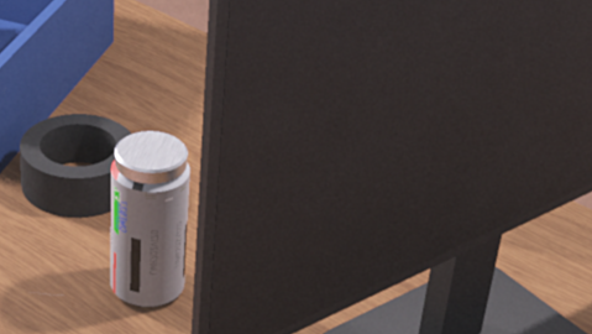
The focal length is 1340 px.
front-most of the jar at (148, 218), the spot at (90, 79) - The jar at (148, 218).
distance camera to the spot at (420, 144) - 0.98m.
the spot at (533, 297) vs the spot at (97, 1) nearer camera - The spot at (533, 297).
the spot at (554, 121) camera depth - 1.08m.
deeper object, the spot at (148, 290) vs the spot at (197, 45) - The spot at (197, 45).
d(the spot at (533, 297), the jar at (148, 218)) - 0.37m.
